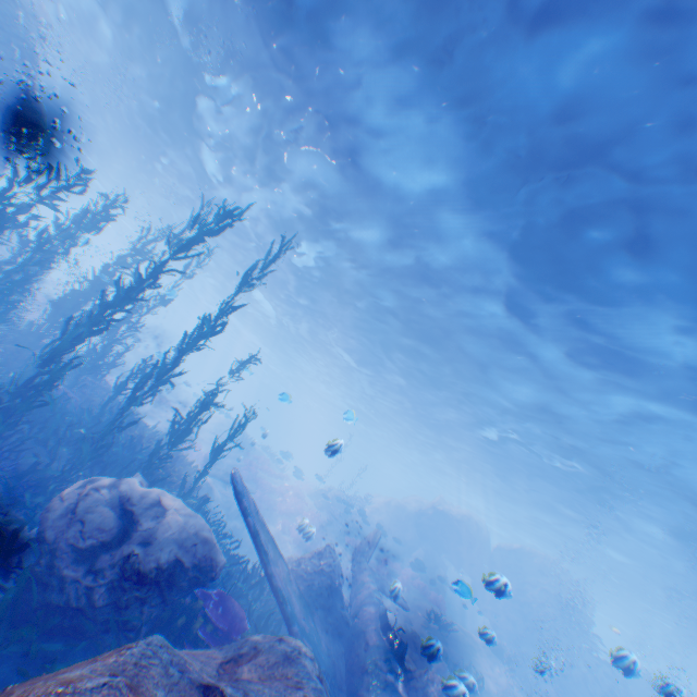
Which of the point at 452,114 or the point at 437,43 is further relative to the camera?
the point at 452,114

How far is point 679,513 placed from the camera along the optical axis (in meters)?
16.9

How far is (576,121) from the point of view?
296 inches

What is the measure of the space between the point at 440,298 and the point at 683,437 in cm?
1021

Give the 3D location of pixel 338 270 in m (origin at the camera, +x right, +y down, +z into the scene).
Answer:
(-0.56, -4.25, 19.00)

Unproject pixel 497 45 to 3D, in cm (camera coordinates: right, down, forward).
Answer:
(313, -638, 734)

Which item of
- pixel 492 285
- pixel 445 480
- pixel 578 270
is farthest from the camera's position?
pixel 445 480

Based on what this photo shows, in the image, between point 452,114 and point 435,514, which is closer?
point 452,114

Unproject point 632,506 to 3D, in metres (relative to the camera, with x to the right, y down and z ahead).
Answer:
(15.71, 8.77, 19.30)

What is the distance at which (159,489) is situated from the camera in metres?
6.30

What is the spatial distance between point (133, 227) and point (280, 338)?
22.2 meters

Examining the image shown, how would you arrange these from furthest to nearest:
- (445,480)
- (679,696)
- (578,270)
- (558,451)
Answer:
1. (445,480)
2. (558,451)
3. (578,270)
4. (679,696)

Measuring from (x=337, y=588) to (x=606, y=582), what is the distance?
3817cm

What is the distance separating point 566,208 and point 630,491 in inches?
667

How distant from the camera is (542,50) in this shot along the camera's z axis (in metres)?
6.96

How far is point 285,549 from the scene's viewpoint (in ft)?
68.9

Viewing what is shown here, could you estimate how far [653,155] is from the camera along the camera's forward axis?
23.5 feet

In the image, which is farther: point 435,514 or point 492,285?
point 435,514

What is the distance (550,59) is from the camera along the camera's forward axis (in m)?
6.99

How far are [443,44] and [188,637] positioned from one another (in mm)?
13085

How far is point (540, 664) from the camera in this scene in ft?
25.0

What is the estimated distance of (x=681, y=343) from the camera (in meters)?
10.0

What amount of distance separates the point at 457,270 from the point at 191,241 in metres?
9.33
